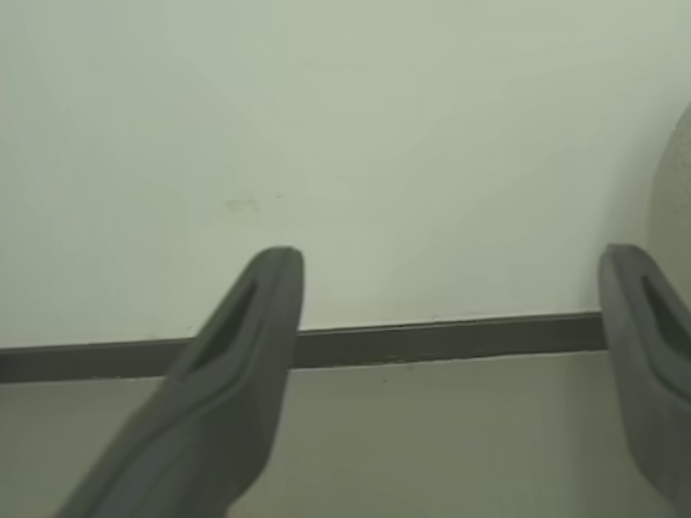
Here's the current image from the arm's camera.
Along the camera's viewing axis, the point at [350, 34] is 58.3 centimeters out.
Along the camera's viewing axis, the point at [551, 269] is 67.0 centimeters out.
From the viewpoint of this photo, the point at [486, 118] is 59.5 centimeters away.
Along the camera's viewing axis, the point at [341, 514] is 65.6 centimeters out.
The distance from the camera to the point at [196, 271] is 77.2 centimeters.
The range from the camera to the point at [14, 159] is 74.1 centimeters.
